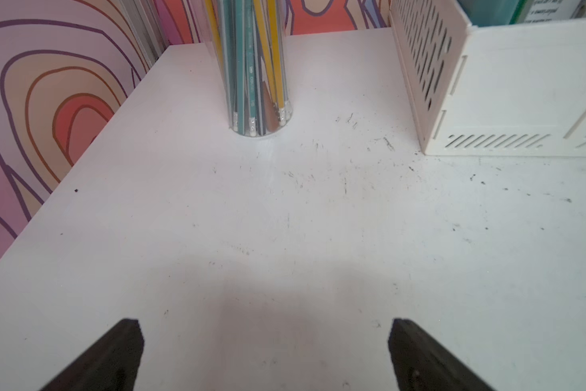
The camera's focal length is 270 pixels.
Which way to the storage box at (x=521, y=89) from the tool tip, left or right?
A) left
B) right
B
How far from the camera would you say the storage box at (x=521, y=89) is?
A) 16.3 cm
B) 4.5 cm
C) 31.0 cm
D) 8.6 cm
A
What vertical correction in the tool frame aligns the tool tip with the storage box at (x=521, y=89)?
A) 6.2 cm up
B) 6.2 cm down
A
